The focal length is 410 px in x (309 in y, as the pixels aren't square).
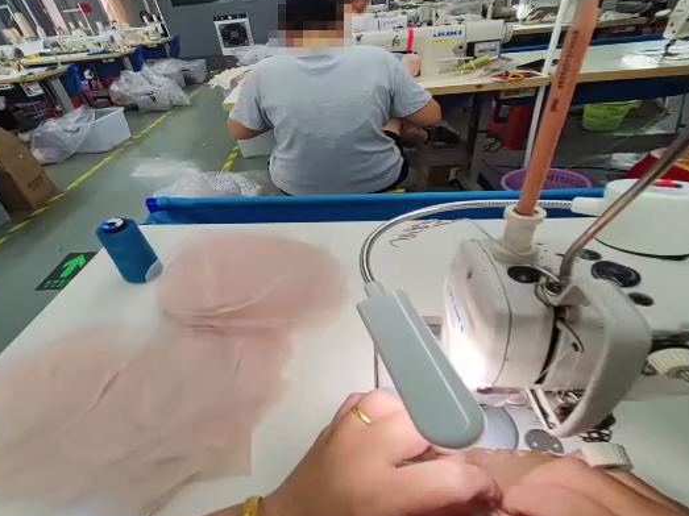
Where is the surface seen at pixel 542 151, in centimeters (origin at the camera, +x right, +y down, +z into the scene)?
(7.7, -5.6, 16.2)

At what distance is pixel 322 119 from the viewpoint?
92.7 cm

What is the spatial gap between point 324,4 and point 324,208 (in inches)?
30.03

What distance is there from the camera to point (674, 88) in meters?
1.684

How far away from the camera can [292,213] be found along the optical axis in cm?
69.1

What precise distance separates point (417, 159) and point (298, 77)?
45.40 inches

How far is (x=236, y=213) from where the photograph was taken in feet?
2.258

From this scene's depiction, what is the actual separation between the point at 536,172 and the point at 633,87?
6.745 feet

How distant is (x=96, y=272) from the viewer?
51.9 centimetres

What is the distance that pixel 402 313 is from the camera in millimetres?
209

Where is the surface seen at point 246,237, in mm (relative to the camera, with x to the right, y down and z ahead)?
(-117, -33, 475)

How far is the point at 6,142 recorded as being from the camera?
187.3cm

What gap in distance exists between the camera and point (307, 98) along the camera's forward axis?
890 millimetres

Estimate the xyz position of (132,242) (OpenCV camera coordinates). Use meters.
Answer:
(-0.248, -0.023, 0.456)

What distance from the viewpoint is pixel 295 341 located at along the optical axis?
41.5 centimetres
